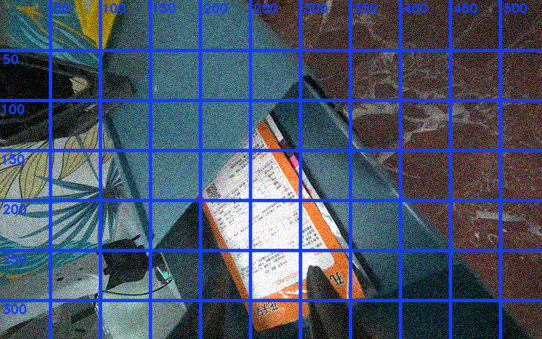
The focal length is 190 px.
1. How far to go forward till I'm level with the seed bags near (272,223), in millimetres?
71 mm.
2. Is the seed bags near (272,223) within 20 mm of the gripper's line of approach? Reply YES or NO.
NO.
